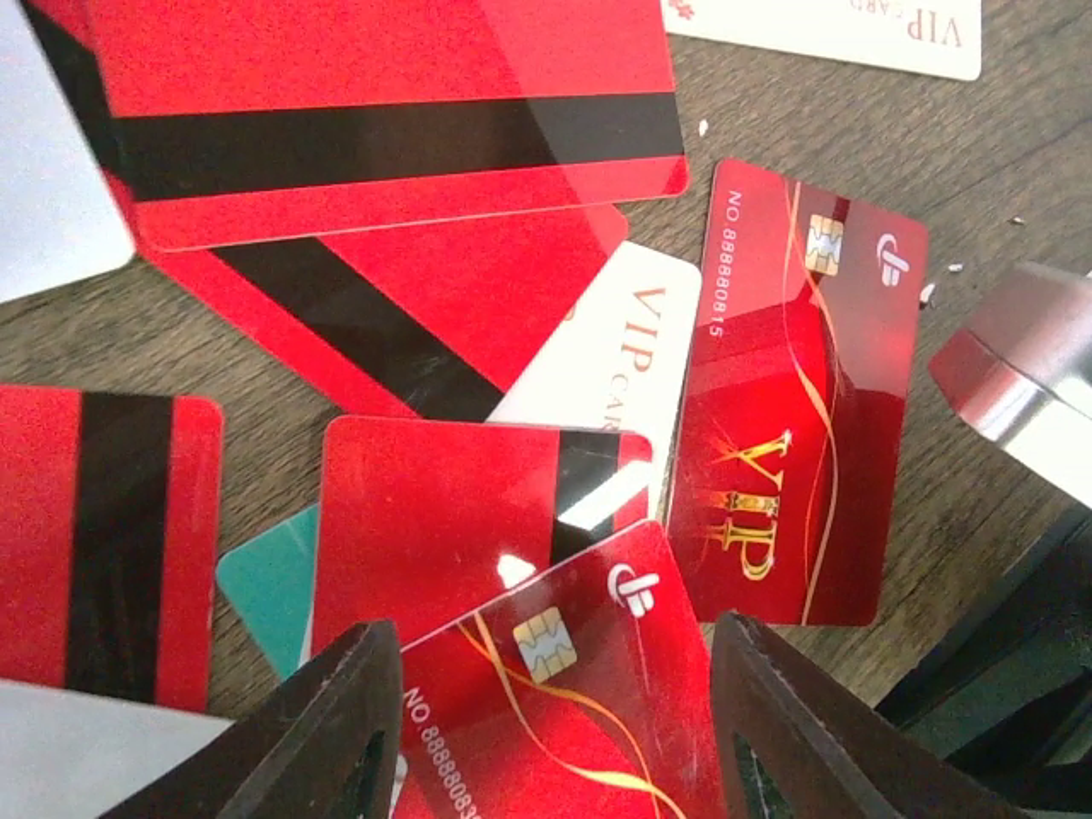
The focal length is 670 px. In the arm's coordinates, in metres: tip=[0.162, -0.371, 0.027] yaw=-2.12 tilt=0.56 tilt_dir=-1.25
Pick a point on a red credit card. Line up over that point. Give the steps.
Red credit card: at (813, 273)
Where the gripper would land: (523, 628)
Offset right in the image ≈ 0.061 m
Offset up in the image ≈ 0.061 m
Image right, in the arm's axes = (cos(yaw), sin(yaw)) = (cos(-2.12), sin(-2.12)) = (-0.522, -0.853)
Image up, in the arm's axes = (-sin(yaw), cos(yaw)) = (0.853, -0.522)
Move = offset right × image right + offset up × image up = 0.061 × (-0.522, -0.853) + 0.061 × (0.853, -0.522) = (0.020, -0.084) m
New position = tip + move = (0.162, -0.371) + (0.020, -0.084) = (0.182, -0.455) m
Distance to move = √(0.020² + (-0.084)²) = 0.086 m
Lined up already (within 0.02 m)? 0.086 ≥ 0.02, so no
